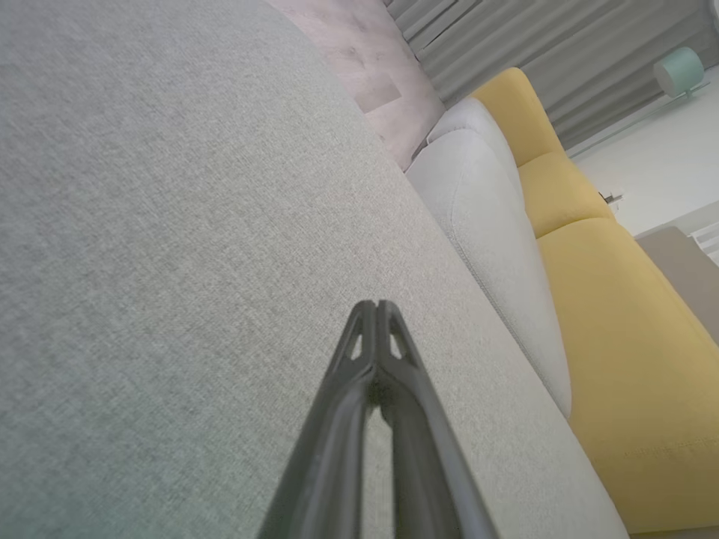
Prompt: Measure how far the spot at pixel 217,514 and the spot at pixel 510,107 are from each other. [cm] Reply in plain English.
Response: 281.6 centimetres or so.

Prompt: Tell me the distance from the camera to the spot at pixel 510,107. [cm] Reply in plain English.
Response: Roughly 244.6 centimetres from the viewpoint.

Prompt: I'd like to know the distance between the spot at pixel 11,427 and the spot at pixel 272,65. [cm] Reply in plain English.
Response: They're about 27.4 centimetres apart.

